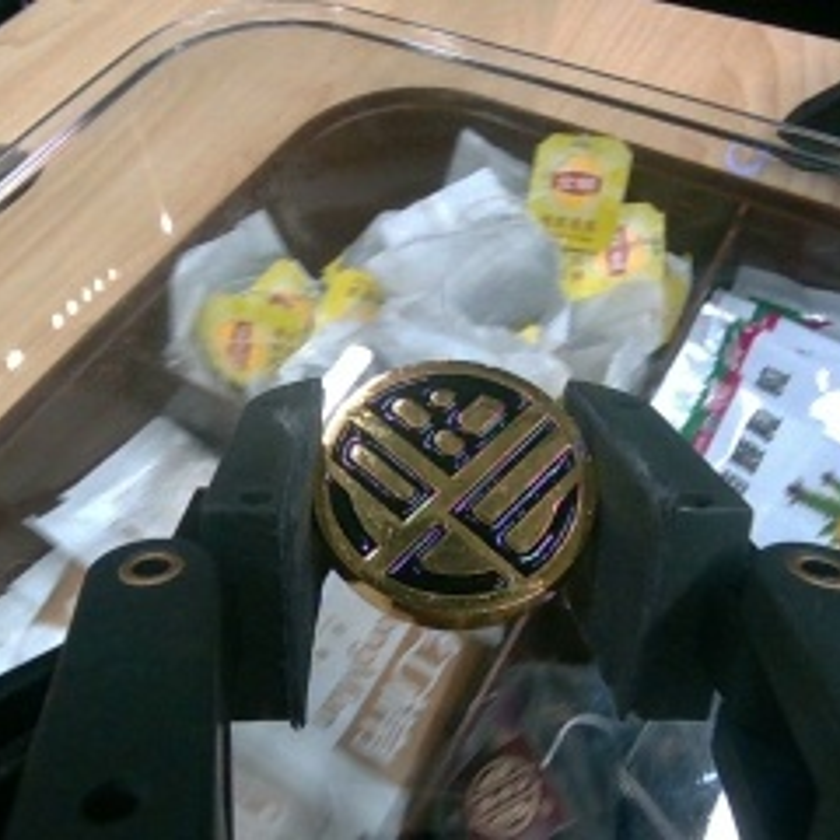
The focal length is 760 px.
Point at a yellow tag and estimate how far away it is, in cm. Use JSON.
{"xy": [586, 162], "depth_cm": 22.4}
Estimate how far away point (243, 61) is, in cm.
36.8
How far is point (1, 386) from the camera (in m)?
0.269
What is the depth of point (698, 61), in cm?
34.1
